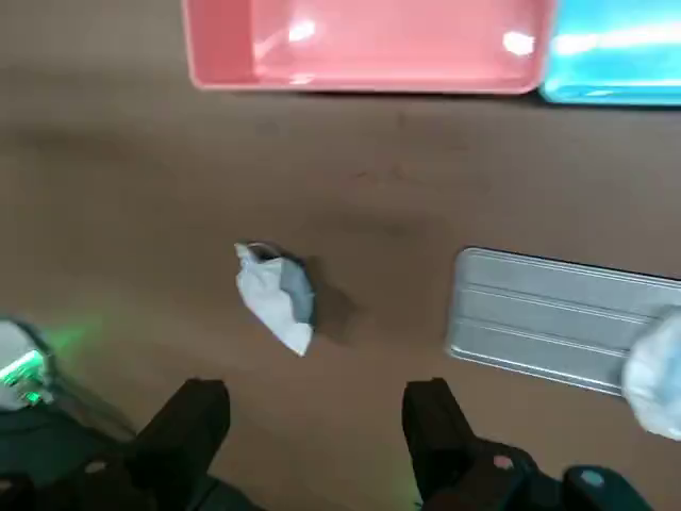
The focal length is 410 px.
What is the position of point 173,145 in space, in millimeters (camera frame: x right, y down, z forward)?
(-237, -160, 573)

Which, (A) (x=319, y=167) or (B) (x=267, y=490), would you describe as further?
(B) (x=267, y=490)

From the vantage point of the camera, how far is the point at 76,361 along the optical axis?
0.878m

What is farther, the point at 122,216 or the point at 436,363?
the point at 122,216

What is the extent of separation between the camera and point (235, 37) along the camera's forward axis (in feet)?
1.524

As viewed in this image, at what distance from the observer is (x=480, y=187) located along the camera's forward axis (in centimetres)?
43.7

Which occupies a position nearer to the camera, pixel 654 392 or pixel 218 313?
pixel 654 392

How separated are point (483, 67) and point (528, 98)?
2.06 inches

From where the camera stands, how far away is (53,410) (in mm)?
1006

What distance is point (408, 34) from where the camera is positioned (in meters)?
0.412

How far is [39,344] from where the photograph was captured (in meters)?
0.911

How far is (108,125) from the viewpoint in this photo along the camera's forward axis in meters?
0.606

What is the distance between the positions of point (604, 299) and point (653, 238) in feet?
0.247

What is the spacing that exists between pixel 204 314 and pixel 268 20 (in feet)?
1.443

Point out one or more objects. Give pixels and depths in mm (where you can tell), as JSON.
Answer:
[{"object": "pink box", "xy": [362, 78]}, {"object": "white-grey used mask", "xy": [277, 300], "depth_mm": 557}, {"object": "ribbed silver tray", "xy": [537, 318], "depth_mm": 461}, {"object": "brown table", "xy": [128, 161], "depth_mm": 616}, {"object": "blue box", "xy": [617, 65], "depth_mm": 356}]

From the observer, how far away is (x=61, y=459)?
90.9 cm

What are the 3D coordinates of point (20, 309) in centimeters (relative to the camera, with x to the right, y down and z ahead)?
(-70.4, 10.8, 88.9)

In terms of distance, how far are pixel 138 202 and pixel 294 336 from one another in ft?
1.090
